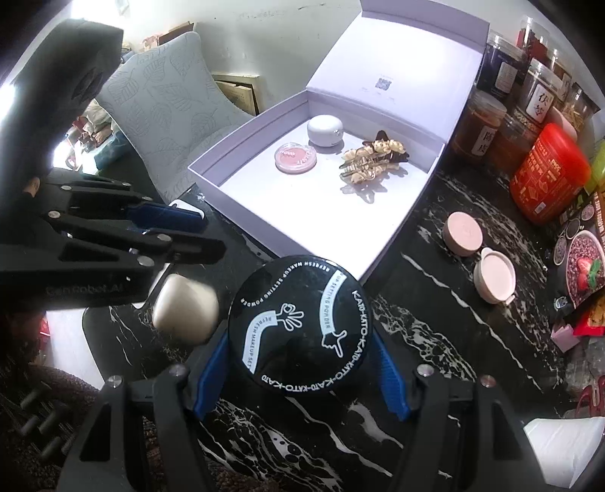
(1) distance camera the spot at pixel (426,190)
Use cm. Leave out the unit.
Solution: 26.2
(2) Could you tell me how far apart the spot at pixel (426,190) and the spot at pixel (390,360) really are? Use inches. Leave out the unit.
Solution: 10.2
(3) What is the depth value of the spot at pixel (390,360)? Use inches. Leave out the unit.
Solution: 3.2
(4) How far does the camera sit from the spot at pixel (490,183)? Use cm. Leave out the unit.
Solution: 26.3
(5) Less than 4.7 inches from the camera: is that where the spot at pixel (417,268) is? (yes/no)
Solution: No.
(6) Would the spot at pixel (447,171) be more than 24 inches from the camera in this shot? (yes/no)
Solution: No.
